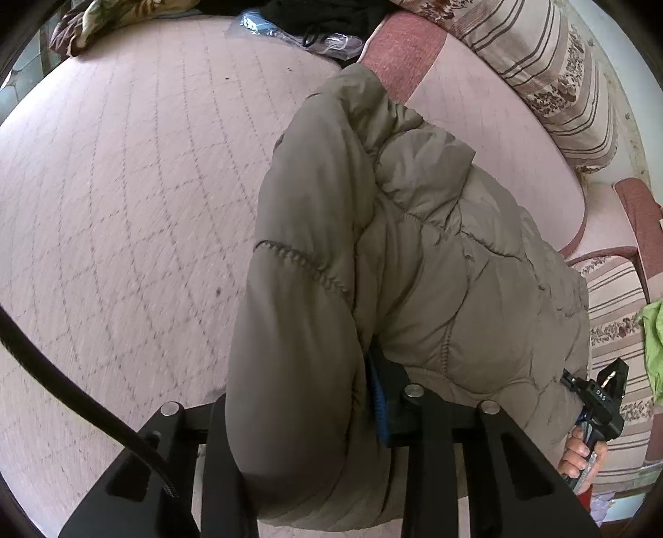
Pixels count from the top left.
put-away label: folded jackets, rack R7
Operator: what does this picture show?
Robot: two black grippers, one of them held by a visible hand, working on a puffy grey-brown quilted garment.
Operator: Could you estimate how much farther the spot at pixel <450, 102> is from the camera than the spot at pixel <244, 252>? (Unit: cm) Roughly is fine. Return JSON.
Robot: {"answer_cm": 13}
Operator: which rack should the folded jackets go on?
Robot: they should go on rack R7.
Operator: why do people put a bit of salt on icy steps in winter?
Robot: salt lowers the freezing point of water, so it helps the ice melt and makes the steps less slippery.
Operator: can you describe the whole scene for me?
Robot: a puffy grey-brown quilted garment is bunched up in the middle, with black gripper jaws reaching in from the bottom. another black gripper is held by a hand on the right. around it are striped, patterned cushions, with some dark fabric and a plastic-wrapped item at the top and something bright green at the right edge.
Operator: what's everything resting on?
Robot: a pale pink quilted surface
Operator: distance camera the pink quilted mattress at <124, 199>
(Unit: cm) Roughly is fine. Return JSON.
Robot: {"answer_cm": 15}
